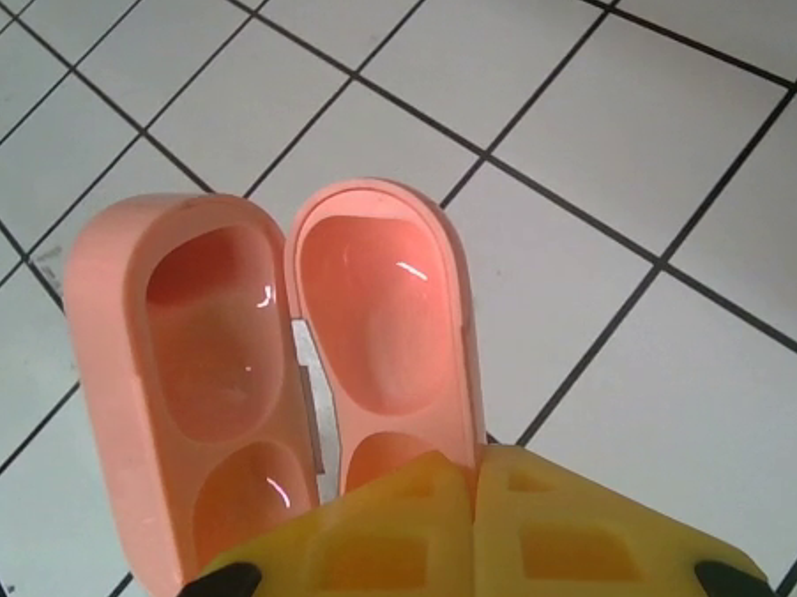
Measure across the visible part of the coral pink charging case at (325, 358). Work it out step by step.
True size ≈ 4.8 cm
Edges: (91, 416), (472, 323)
Apparent size = √((472 − 91)² + (416 − 323)²) = 392 px
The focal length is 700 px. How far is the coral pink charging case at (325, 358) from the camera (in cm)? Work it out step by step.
Depth = focal length × true size ÷ apparent size = 700 × 4.8 ÷ 392 = 8.6 cm
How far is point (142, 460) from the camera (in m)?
0.08
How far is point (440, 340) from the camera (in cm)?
8.1
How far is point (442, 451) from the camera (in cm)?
8.4
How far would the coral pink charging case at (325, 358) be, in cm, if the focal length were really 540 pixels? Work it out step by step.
Depth = focal length × true size ÷ apparent size = 540 × 4.8 ÷ 392 = 6.6 cm
